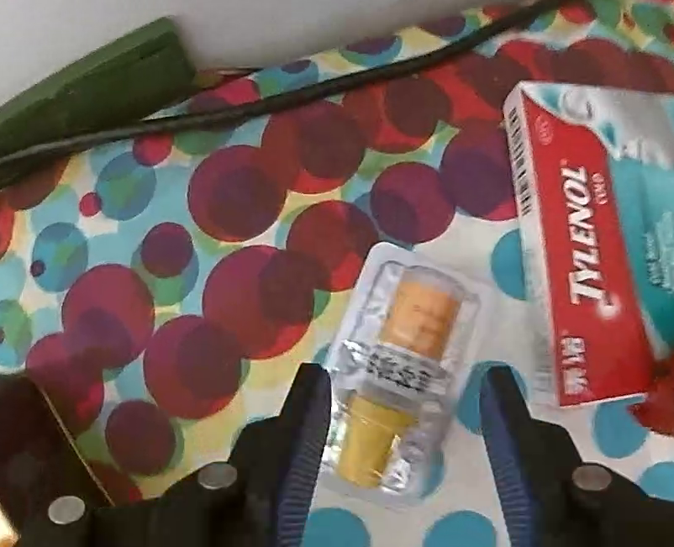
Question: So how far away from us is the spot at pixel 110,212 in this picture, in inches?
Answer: Its depth is about 6.7 inches.

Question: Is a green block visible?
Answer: yes

